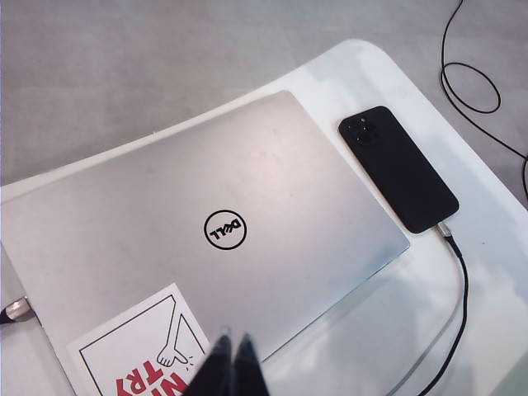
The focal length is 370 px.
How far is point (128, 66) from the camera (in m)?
1.284
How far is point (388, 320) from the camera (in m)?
0.372
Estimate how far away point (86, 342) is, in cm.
28.8
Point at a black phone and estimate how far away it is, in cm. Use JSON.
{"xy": [409, 183], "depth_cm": 43.7}
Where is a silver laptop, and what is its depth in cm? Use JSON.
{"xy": [241, 209], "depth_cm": 36.6}
